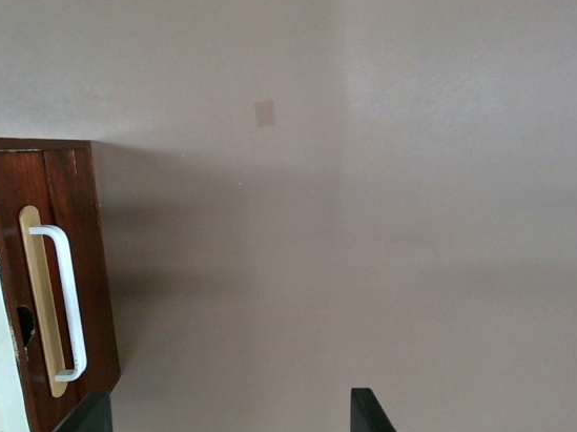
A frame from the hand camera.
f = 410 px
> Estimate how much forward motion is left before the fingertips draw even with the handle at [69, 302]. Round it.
roughly 0.25 metres
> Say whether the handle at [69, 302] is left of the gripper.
yes
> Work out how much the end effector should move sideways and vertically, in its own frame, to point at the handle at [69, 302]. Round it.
left: 0.18 metres; down: 0.05 metres
